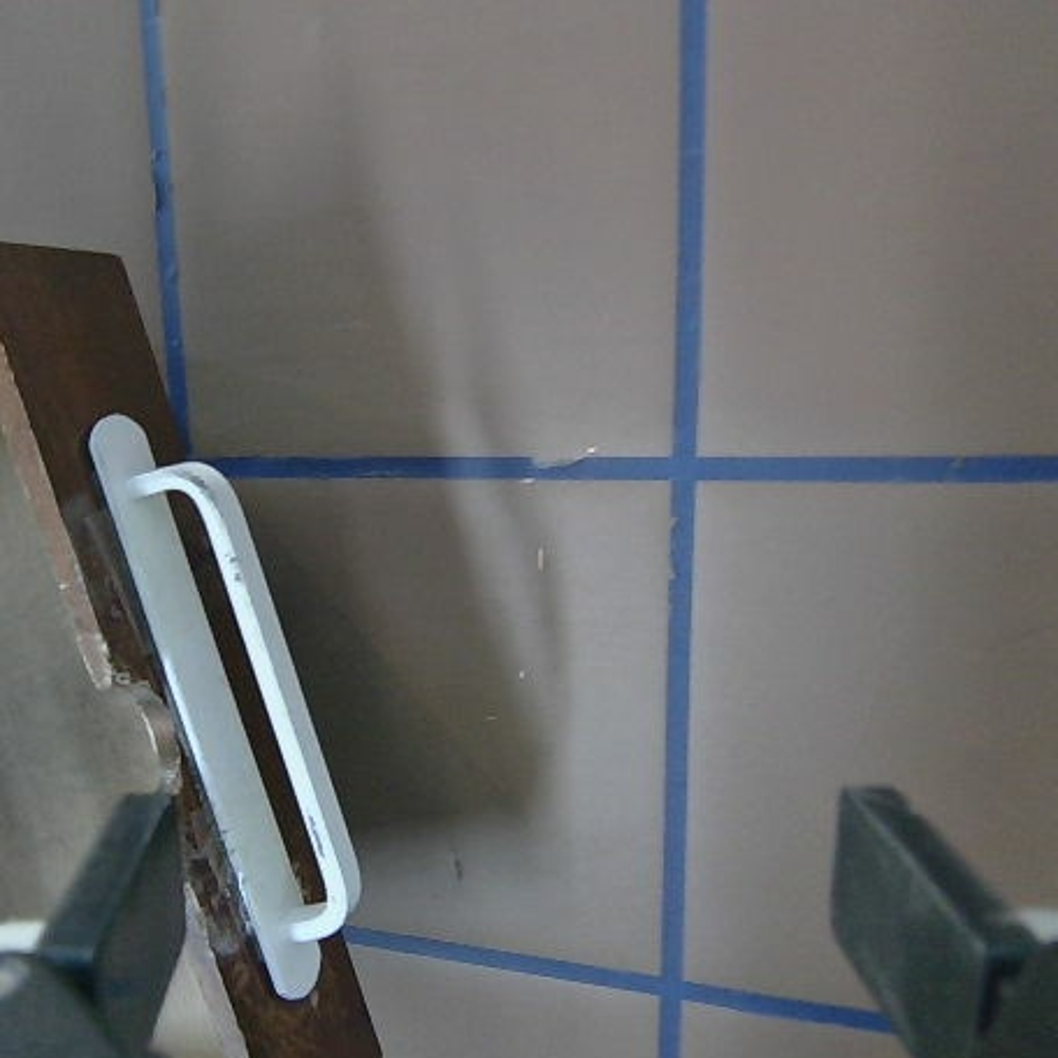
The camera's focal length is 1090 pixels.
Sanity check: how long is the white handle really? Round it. 6 in
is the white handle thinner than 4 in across Yes
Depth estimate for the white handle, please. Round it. 14 in
